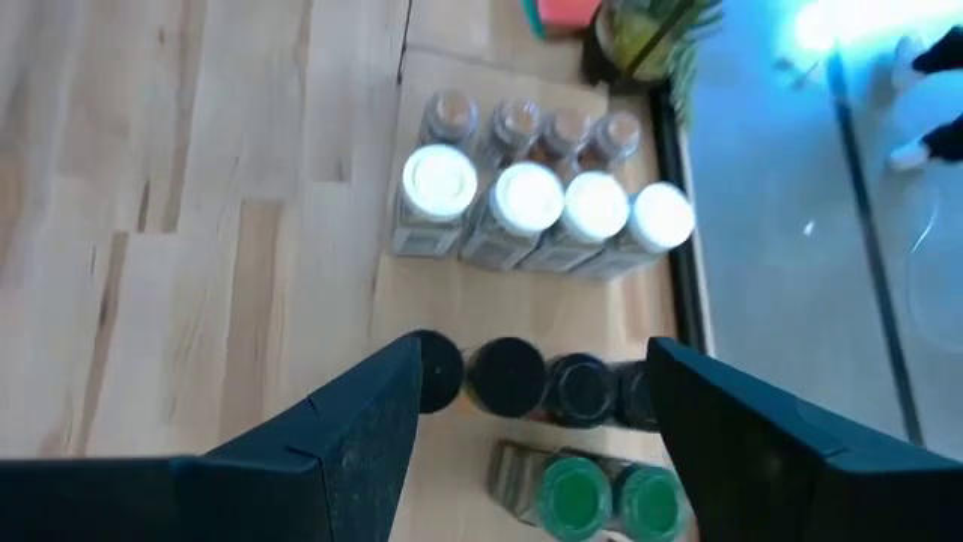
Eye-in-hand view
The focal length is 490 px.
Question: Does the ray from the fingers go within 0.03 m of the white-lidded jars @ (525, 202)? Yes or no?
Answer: yes

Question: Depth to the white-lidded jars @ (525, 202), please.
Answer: 0.302 m

